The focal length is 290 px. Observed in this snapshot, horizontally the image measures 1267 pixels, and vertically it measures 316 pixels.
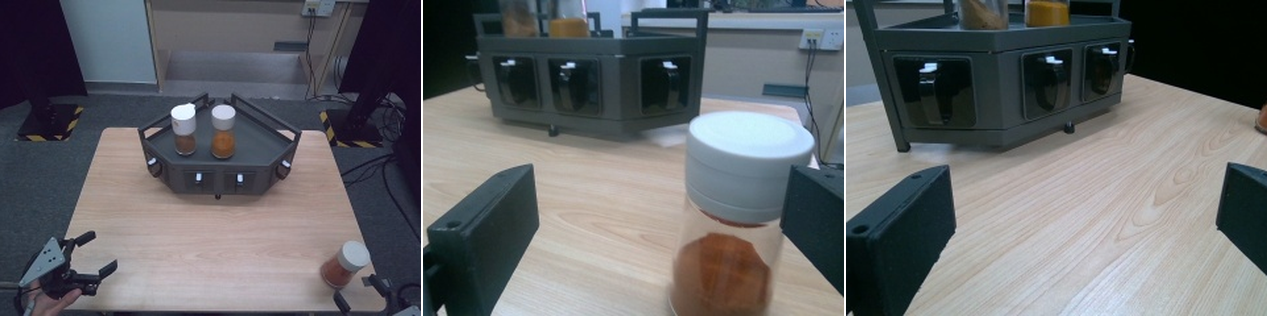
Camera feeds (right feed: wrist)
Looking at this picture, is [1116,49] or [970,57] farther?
[1116,49]

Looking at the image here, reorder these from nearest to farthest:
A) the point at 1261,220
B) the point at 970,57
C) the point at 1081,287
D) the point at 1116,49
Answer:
the point at 1261,220 → the point at 1081,287 → the point at 970,57 → the point at 1116,49

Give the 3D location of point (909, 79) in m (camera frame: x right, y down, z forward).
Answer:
(-0.154, -0.082, 0.298)

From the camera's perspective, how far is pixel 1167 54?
1.015m

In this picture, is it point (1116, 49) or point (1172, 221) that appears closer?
point (1172, 221)

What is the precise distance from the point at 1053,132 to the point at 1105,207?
176mm

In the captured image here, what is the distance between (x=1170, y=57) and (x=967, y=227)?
991 mm

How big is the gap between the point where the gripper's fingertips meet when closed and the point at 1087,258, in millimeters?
137

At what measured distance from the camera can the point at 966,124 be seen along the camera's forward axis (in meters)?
0.327

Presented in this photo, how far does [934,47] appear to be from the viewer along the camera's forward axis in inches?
11.25

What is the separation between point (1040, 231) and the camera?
25.3 cm

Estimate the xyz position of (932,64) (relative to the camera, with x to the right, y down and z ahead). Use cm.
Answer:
(-12.4, -9.2, 28.4)

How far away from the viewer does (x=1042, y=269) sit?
8.57 inches

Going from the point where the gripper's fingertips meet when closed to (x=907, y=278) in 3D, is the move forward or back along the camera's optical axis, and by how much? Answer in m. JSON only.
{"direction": "back", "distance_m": 0.044}

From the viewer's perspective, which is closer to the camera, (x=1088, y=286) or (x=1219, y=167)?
(x=1088, y=286)

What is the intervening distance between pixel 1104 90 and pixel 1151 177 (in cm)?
15.6

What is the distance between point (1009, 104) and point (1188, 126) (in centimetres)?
31.0

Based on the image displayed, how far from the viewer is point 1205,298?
0.202 metres

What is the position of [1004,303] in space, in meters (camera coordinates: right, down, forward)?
(-0.035, 0.098, 0.193)

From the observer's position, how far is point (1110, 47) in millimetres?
413

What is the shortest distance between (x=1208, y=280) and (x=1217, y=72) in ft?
2.800

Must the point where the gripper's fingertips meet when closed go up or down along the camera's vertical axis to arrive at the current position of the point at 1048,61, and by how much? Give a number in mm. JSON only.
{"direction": "up", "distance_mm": 120}

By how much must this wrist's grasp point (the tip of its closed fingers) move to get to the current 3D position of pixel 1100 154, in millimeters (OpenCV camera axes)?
(49, -12, 265)

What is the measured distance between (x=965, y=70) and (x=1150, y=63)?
953 millimetres

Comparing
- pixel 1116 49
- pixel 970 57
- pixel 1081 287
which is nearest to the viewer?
pixel 1081 287

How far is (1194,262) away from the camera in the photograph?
9.02 inches

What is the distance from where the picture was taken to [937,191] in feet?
0.273
